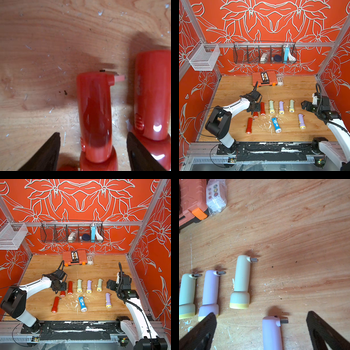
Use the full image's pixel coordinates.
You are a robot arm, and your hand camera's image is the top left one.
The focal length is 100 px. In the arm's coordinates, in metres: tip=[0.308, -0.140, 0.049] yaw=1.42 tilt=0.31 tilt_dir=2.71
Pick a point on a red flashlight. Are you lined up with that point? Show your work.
Red flashlight: pixel (93, 103)
Spot straight below the gripper: (92, 136)
Gap right in the picture ~ 0.001 m
Gap up in the picture ~ 0.033 m
Picture right, in the arm's axes = (cos(yaw), sin(yaw)) = (cos(1.42), sin(1.42)) = (0.150, 0.989)
Picture up, in the arm's axes = (-sin(yaw), cos(yaw)) = (-0.989, 0.150)
Move = gap right * picture right + gap up * picture up = 0.001 * (0.150, 0.989) + 0.033 * (-0.989, 0.150) = (-0.032, 0.006) m
Target = tip + move = (0.308, -0.140) + (-0.032, 0.006) = (0.276, -0.134) m
Distance to move = sqrt((-0.032)**2 + 0.006**2) = 0.033 m
Lined up (within 0.02 m)? 0.033 >= 0.02, so no
